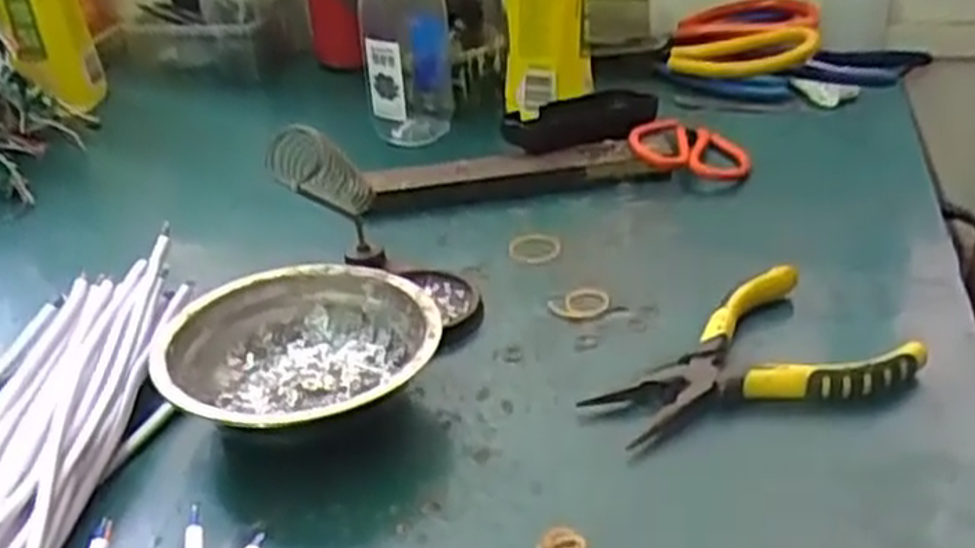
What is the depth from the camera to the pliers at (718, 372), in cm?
45.8
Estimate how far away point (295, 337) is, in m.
0.450
